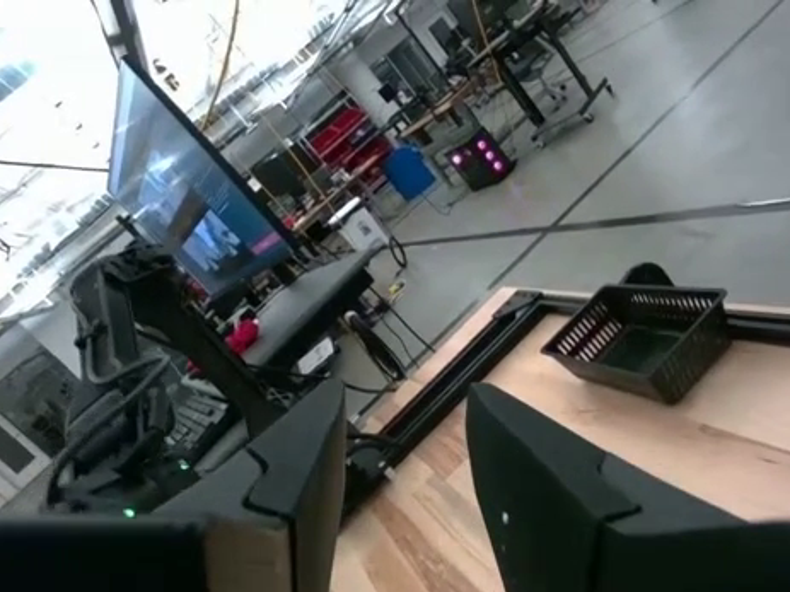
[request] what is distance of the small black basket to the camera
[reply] About 58.9 cm.
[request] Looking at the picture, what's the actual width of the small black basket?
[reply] About 16.1 cm.
